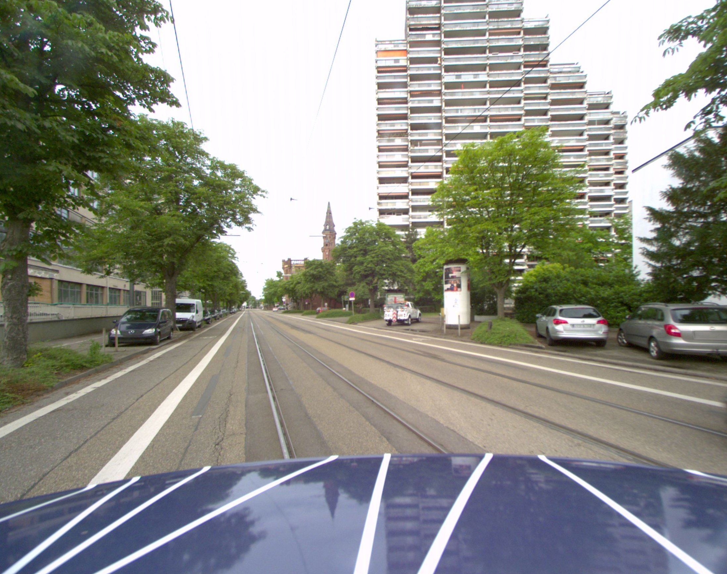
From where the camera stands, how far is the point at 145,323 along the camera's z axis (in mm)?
14576

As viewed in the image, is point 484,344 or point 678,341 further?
point 484,344

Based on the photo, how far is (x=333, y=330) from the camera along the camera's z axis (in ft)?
67.5

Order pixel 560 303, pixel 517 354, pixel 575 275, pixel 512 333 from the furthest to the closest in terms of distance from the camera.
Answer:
pixel 575 275, pixel 560 303, pixel 512 333, pixel 517 354

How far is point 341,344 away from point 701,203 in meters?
14.2

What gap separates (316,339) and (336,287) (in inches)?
1657

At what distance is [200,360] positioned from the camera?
10.2 metres

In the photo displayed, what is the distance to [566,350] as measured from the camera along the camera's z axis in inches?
386

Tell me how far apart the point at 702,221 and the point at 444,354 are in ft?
38.4

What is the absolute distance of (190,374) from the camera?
26.5 feet

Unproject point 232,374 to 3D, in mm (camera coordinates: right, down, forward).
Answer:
(-3255, 2204, 7734)

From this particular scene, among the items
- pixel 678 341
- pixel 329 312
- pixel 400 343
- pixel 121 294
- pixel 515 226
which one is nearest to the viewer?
pixel 678 341

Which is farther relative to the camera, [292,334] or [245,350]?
[292,334]

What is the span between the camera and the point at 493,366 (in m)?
7.53

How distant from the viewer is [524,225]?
12.7 meters

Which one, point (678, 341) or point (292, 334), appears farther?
point (292, 334)

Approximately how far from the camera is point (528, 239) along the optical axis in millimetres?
14082

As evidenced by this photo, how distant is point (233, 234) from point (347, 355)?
81.8 ft

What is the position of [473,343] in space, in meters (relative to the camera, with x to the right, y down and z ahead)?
(4.74, 2.42, 12.40)

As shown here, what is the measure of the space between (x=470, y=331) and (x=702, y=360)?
31.0 feet

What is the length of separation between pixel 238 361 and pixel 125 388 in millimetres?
3080

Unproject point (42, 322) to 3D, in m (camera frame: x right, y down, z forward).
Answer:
(-30.17, 3.45, 31.07)

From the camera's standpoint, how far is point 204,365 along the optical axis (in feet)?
30.2
